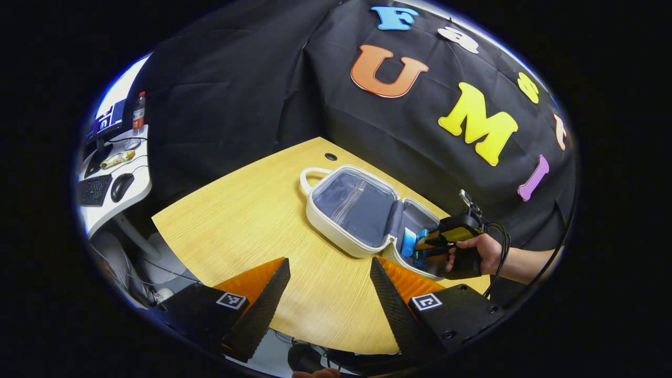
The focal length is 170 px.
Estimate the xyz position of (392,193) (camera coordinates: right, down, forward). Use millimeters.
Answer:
(174, 10, 489)

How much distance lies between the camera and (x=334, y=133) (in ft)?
2.359

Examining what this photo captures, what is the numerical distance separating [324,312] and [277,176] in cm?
37.0

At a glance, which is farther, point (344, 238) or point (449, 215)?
point (449, 215)

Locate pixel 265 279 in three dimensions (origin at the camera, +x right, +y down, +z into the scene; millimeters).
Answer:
(-49, 71, 94)

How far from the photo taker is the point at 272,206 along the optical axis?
34.1 cm

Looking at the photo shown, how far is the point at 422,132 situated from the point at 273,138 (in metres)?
0.692

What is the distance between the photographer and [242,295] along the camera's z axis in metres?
0.069

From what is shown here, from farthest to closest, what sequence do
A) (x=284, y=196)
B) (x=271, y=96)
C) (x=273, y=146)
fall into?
(x=273, y=146) > (x=271, y=96) > (x=284, y=196)

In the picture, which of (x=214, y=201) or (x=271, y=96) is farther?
(x=271, y=96)

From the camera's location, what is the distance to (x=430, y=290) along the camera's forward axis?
0.077m

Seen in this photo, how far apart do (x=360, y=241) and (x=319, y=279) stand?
114 mm

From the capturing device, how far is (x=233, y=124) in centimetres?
57.9

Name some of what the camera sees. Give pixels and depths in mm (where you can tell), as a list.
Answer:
- drink bottle (138, 111)
- white desk (118, 207)
- white suitcase (328, 227): 309 mm
- blue bottle (408, 242): 388 mm
- wooden table (252, 220): 294 mm
- keyboard (94, 189)

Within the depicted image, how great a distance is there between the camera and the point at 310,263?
0.278 m

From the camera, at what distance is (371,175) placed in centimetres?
50.3

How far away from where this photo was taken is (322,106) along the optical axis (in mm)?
661

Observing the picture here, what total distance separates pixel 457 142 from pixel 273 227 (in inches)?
28.43
